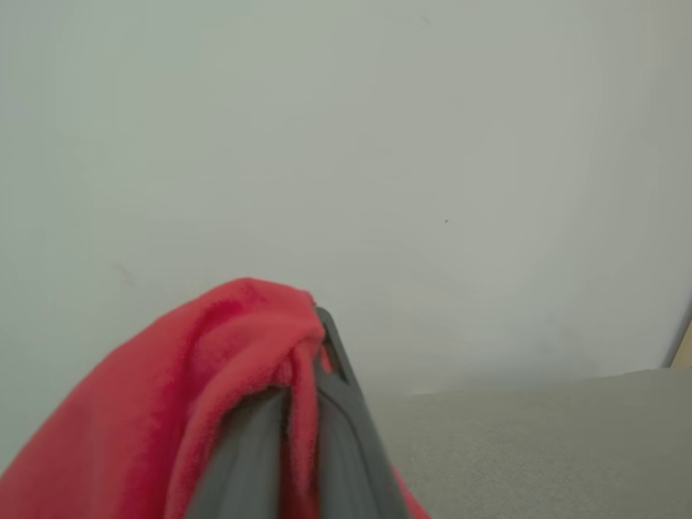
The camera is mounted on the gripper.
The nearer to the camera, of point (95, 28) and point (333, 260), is point (95, 28).
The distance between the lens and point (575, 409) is 517 mm.
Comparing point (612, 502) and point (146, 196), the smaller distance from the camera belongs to point (612, 502).
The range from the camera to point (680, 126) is 885 mm.
